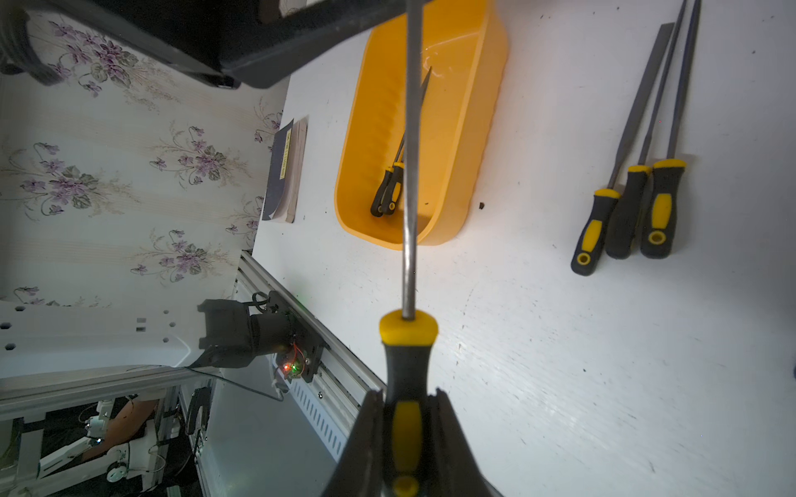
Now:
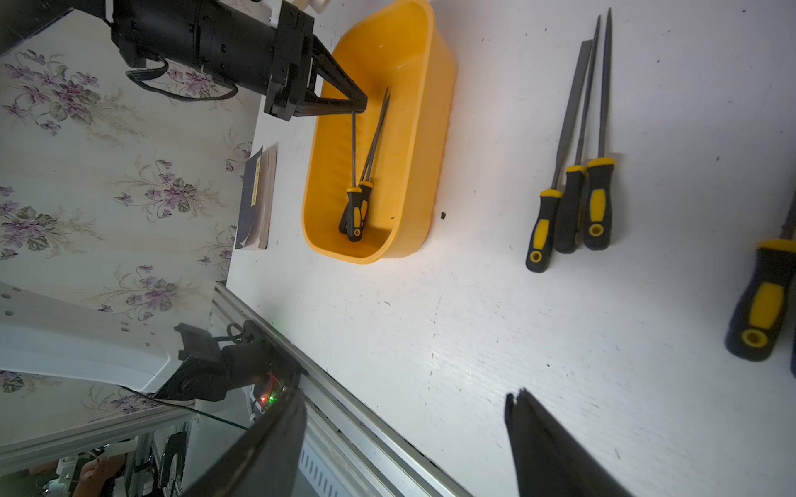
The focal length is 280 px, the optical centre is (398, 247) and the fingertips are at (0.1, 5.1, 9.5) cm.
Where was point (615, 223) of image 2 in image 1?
[678, 231]
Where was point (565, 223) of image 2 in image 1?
[620, 226]
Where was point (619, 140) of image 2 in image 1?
[693, 140]
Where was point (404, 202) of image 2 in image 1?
[446, 189]
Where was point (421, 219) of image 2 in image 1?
[458, 208]
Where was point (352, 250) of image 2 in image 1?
[382, 233]
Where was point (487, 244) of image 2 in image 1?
[528, 239]
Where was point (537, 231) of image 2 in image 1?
[587, 232]
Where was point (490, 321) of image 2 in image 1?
[524, 318]
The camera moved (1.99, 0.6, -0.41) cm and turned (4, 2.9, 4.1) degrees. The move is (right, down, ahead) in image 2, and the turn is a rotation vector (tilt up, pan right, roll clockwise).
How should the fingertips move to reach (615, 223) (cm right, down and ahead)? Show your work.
Same point in image 1: (678, 231)
Lens distortion: small
Corrected for the turn = (678, 231) rotated by (-4, -2.9, -4.1) degrees = (649, 232)
Parallax in x = 649 - 615 = 34 px
Pixels from centre = 649 - 398 = 251 px
Depth = (focal length * move right - pixels from centre * move ahead) / parallax = (280 * 1.99 - 251 * (-0.41)) / 34 = (557.2 - (-102.91)) / 34 = 660.11 / 34 = 19.4 cm
Right of the camera = (x - centre x) * depth / focal length = (615 - 398) * 19.4 / 280 = 15.0 cm
Down from the camera = (y - centre y) * depth / focal length = (223 - 247) * 19.4 / 280 = -1.7 cm
From the fingertips = (right, down, depth) - fingertips = (15.0, -1.7, 19.4) - (0.1, 5.1, 9.5) = (14.9, -6.8, 9.9) cm
Would closing now pinch that exact spot? no
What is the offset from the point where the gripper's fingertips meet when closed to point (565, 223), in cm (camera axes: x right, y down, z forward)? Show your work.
Same point in image 1: (620, 226)
Lens distortion: small
Corrected for the turn = (620, 226) rotated by (-4, -2.9, -4.1) degrees = (596, 231)
Parallax in x = 596 - 565 = 31 px
Pixels from centre = 596 - 398 = 198 px
Depth = (focal length * move right - pixels from centre * move ahead) / parallax = (280 * 1.99 - 198 * (-0.41)) / 31 = (557.2 - (-81.18)) / 31 = 638.38 / 31 = 20.6 cm
Right of the camera = (x - centre x) * depth / focal length = (565 - 398) * 20.6 / 280 = 12.3 cm
Down from the camera = (y - centre y) * depth / focal length = (223 - 247) * 20.6 / 280 = -1.8 cm
From the fingertips = (right, down, depth) - fingertips = (12.3, -1.8, 20.6) - (0.1, 5.1, 9.5) = (12.2, -6.9, 11.1) cm
Would closing now pinch that exact spot? no
